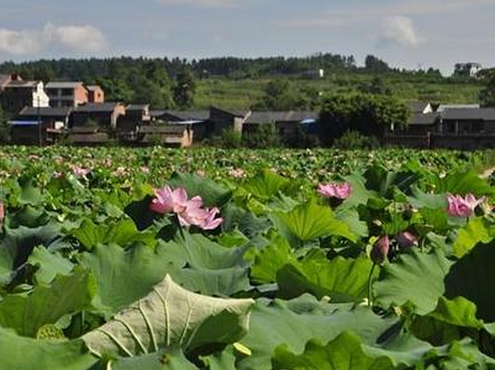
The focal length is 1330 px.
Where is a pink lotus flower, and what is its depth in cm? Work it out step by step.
Position in the image: (185, 209)
Opposite edges: (156, 195), (220, 223)
Size in pixels = √((220 - 156)² + (223 - 195)²) = 70 px
Physical size ≈ 20.7 cm
Distance = focal length · physical size / size in pixels = 1330 · 20.7 / 70 = 393.3 cm
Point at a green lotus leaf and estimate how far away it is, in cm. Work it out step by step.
Position in the image: (170, 322)
Opposite edges: (83, 337), (248, 310)
Size in pixels = √((248 - 83)² + (337 - 310)²) = 167 px
Physical size ≈ 46.7 cm
Distance = focal length · physical size / size in pixels = 1330 · 46.7 / 167 = 371.9 cm
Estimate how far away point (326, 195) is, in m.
4.13
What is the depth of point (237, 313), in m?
3.69
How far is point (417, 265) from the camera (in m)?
3.81
